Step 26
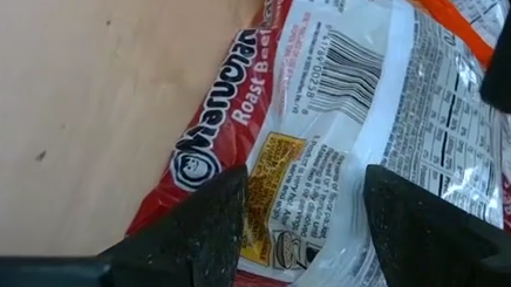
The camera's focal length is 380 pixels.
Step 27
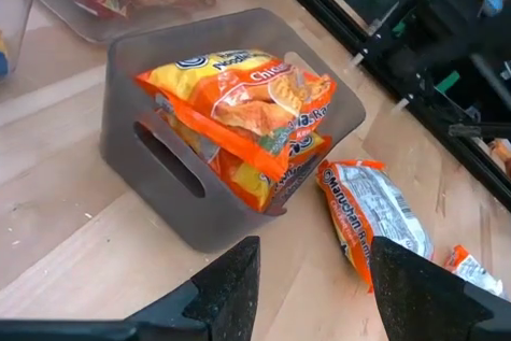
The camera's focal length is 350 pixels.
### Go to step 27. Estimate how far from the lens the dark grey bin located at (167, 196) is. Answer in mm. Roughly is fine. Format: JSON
{"value_mm": 225}

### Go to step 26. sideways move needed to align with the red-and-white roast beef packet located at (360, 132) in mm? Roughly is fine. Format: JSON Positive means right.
{"right_mm": 18}

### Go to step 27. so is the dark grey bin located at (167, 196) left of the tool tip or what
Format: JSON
{"value": true}

